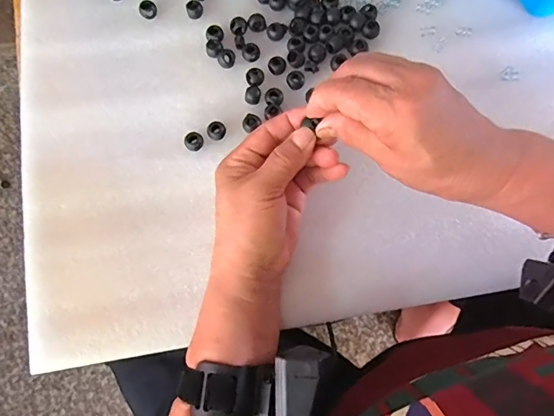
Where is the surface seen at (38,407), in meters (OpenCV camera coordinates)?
(-0.439, 0.368, 0.808)

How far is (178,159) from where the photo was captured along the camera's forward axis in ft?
1.210

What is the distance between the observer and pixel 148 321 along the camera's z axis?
337 mm

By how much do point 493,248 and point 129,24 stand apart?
0.365m

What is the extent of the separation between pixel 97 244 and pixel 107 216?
2.4 cm

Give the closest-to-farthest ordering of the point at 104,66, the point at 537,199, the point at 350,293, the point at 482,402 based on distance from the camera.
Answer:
the point at 482,402 < the point at 537,199 < the point at 350,293 < the point at 104,66

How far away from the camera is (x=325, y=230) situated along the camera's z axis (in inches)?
14.05

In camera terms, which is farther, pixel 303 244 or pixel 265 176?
pixel 303 244

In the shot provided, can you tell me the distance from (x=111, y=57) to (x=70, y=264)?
0.186 metres

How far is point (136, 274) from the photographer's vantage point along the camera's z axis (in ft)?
1.122

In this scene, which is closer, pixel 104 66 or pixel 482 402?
pixel 482 402

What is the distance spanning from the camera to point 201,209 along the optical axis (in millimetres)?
359

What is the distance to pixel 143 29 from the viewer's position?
0.399 m

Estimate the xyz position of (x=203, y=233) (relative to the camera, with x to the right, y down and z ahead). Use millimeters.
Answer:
(-59, 21, 355)

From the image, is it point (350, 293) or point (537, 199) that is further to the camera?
point (350, 293)

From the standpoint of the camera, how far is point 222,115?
379 millimetres

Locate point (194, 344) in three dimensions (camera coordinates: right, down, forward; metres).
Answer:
(-0.057, 0.095, 0.306)

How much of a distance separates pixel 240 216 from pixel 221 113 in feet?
0.397

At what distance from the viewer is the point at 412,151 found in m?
0.256

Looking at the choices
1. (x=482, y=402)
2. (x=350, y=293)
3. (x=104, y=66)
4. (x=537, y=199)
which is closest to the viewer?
(x=482, y=402)

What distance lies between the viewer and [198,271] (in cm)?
34.8

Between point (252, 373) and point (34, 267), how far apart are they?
179 mm

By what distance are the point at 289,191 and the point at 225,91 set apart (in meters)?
0.113
